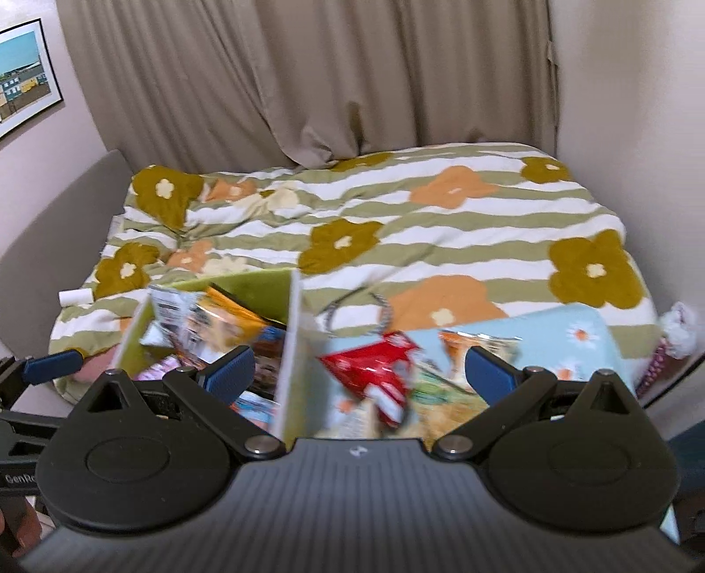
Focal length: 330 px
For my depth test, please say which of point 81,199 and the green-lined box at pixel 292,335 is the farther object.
Point 81,199.

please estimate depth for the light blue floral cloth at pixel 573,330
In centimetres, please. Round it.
39 cm.

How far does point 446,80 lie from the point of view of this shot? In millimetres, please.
1159 mm.

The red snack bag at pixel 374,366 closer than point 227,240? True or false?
True.

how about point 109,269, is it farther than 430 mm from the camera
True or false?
True.

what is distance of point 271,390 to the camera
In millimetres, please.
373 mm.

